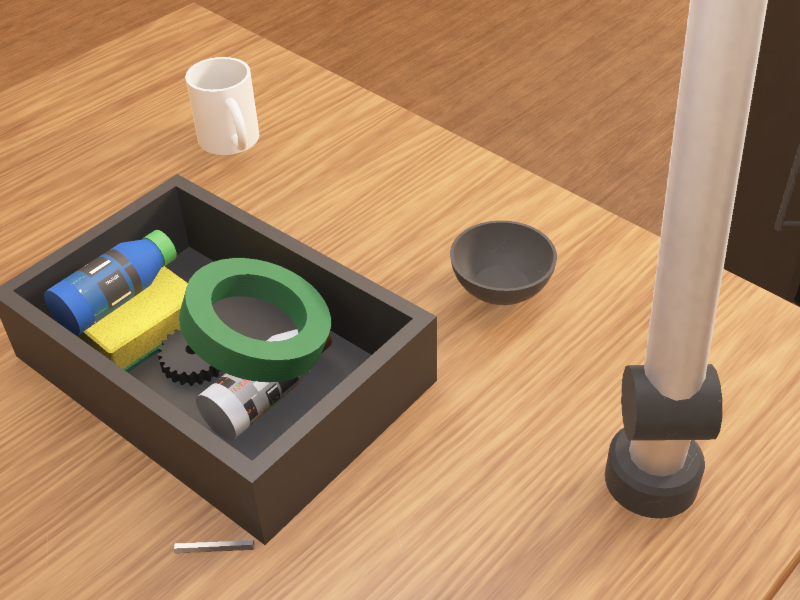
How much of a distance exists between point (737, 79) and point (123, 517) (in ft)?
1.695

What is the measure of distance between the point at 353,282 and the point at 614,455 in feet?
0.801

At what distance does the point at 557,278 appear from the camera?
0.925 m

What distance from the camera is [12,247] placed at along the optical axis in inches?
38.39

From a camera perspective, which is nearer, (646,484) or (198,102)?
(646,484)

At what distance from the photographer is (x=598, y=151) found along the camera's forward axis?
225.8cm

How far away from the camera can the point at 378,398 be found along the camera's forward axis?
2.525ft

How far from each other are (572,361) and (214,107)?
454mm

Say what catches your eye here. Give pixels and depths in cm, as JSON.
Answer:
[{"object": "bowl", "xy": [503, 261], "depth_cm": 93.3}, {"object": "mug", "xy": [223, 108], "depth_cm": 103.7}]

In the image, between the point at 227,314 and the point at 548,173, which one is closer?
the point at 227,314

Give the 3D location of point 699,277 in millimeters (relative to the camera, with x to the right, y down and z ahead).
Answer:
(183, -14, 622)

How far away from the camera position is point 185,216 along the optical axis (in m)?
0.936

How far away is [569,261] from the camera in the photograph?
3.088ft

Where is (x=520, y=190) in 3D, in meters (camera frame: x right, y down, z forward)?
(0.121, -0.110, 1.020)

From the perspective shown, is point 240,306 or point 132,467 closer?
point 132,467

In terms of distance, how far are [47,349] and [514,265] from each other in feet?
1.344

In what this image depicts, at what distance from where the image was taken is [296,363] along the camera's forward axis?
76.5 cm

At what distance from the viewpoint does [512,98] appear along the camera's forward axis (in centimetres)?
242.0
